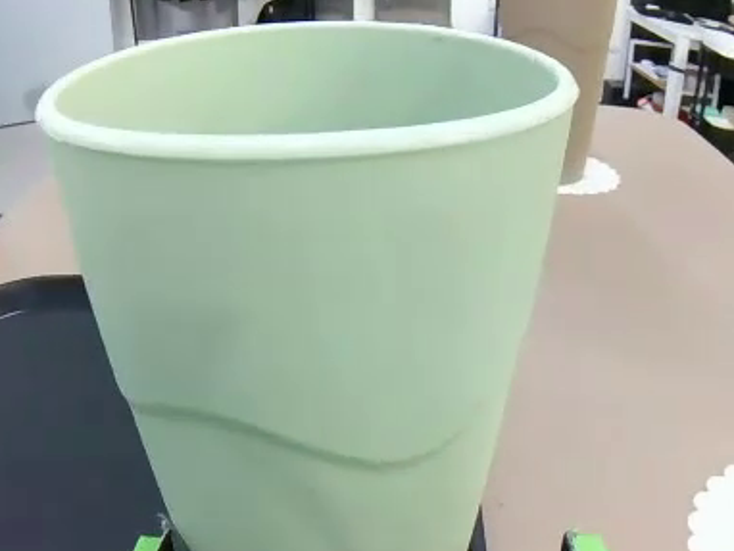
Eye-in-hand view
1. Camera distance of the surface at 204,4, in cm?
around 367.2 cm
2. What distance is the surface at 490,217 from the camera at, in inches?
around 3.4 in
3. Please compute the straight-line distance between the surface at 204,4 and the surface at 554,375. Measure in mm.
around 3852 mm
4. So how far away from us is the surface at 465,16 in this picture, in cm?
around 369.1 cm
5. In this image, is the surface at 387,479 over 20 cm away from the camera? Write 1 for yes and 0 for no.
0
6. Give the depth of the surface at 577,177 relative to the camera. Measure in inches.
around 19.7 in
